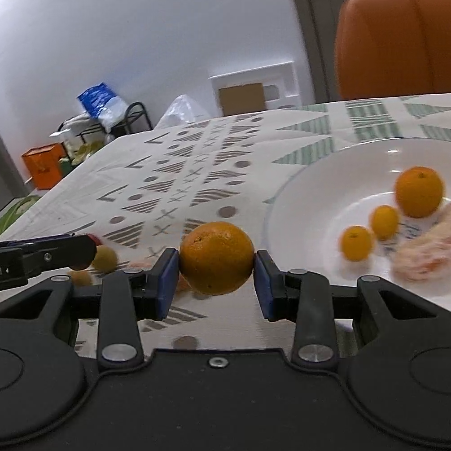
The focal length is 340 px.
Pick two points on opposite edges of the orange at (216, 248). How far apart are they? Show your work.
Physical size ≈ 3.0 cm
Edge pixels: (214, 221), (220, 295)
Size in the image = √((220 - 214)² + (295 - 221)²) = 74 px
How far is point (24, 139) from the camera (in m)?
2.473
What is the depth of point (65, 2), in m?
1.730
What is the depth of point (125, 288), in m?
0.084
